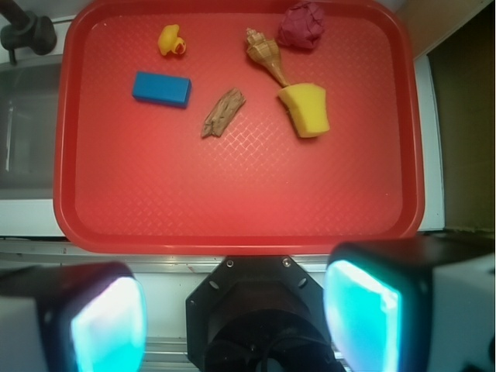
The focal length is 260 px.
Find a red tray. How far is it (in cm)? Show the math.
Position in the image: (239, 225)
Opposite edges: (57, 127), (419, 127)
Span in the image = 419 − 57 = 362 px
True span ≈ 40.9 cm
Depth = focal length × true span / span in the image = 260 × 40.9 / 362 = 29.4 cm
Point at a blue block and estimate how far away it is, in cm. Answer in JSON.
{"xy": [161, 88], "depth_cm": 27.6}
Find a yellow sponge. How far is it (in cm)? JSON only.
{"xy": [305, 109], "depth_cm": 25.9}
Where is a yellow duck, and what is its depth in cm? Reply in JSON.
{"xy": [171, 40], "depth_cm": 27.2}
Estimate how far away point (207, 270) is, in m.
0.28
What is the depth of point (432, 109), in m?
0.30
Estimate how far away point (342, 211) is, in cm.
28.3
